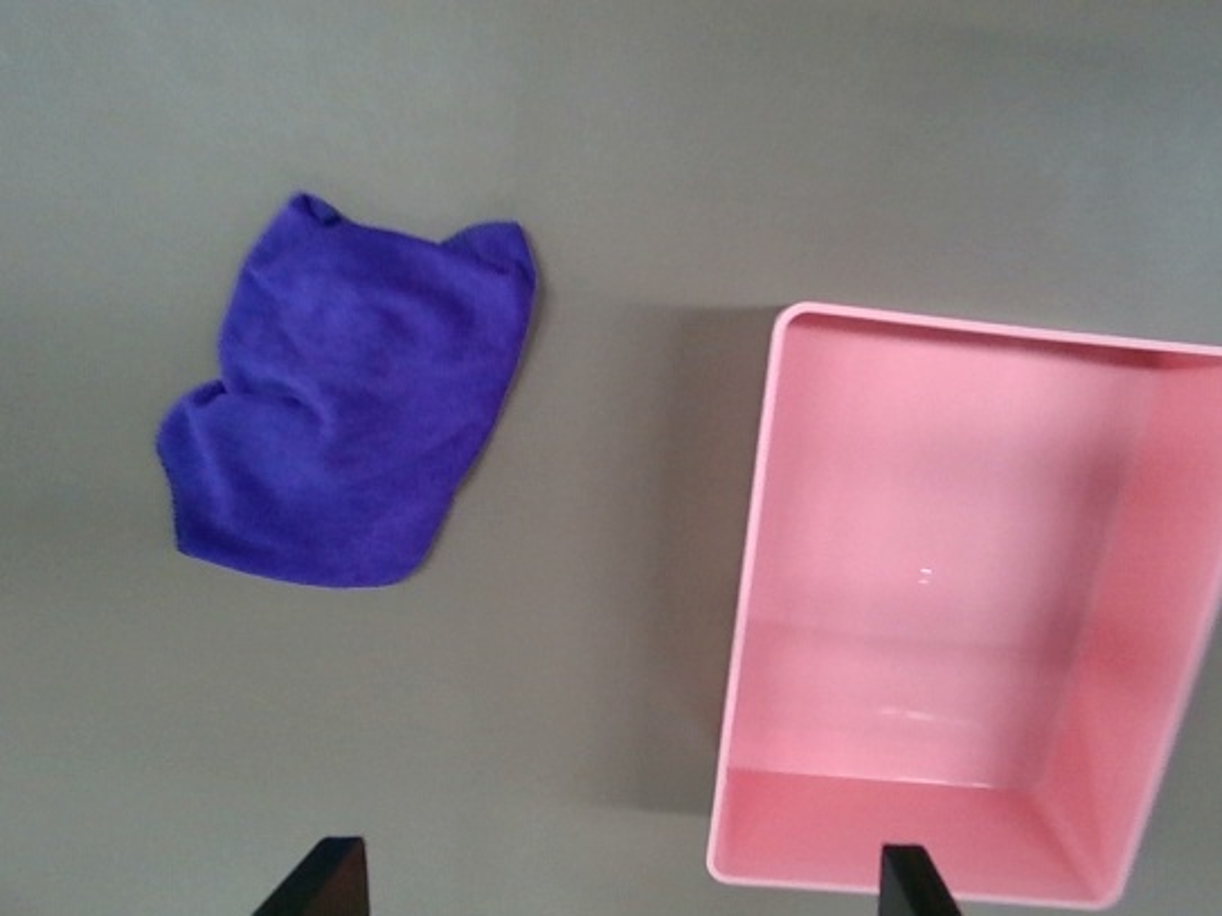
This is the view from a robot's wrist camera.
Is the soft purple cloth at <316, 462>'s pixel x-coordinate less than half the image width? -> yes
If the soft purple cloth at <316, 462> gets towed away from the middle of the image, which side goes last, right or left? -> right
